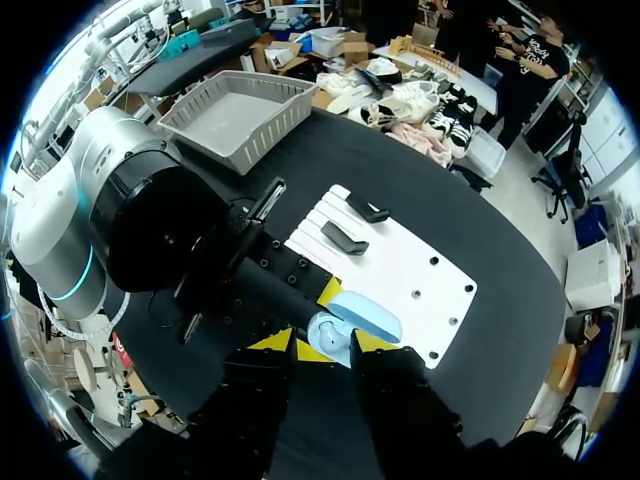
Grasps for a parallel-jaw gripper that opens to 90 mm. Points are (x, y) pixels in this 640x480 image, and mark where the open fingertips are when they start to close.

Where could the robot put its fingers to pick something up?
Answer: [[333, 255], [350, 232]]

